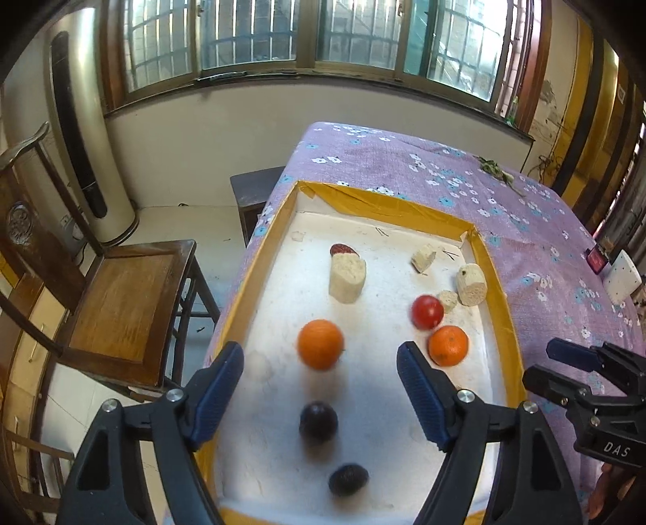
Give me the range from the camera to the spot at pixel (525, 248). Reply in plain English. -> Along the camera's viewing axis, the spot at pixel (525, 248) is 11.9 inches out.
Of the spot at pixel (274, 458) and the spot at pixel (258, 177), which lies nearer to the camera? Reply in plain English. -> Looking at the spot at pixel (274, 458) and the spot at pixel (258, 177), the camera sits closer to the spot at pixel (274, 458).
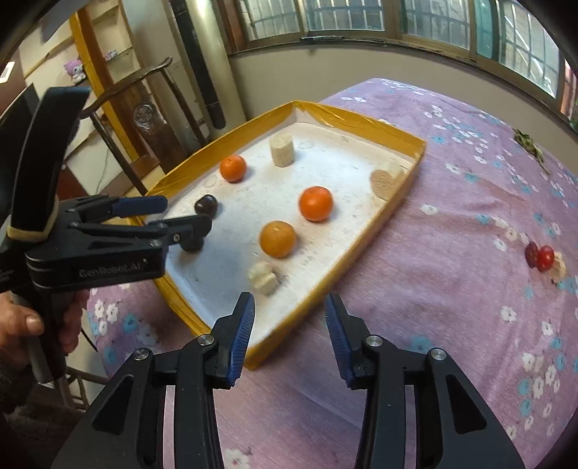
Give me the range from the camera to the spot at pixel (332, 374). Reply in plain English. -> Along the camera's viewing axis, the spot at pixel (332, 374) is 5.4 inches out.
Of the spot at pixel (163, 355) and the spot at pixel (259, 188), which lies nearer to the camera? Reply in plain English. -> Looking at the spot at pixel (163, 355) and the spot at pixel (259, 188), the camera sits closer to the spot at pixel (163, 355).
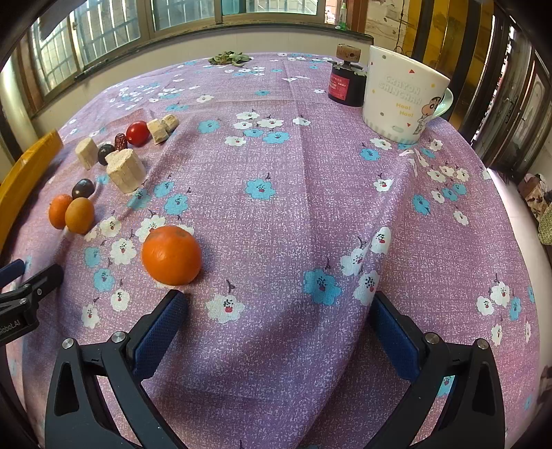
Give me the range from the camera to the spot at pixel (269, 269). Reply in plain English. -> Along the camera's viewing axis, the spot at pixel (269, 269) is 4.8 inches out.
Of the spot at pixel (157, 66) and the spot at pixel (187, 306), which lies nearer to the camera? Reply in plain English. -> Looking at the spot at pixel (157, 66) and the spot at pixel (187, 306), the camera sits closer to the spot at pixel (187, 306).
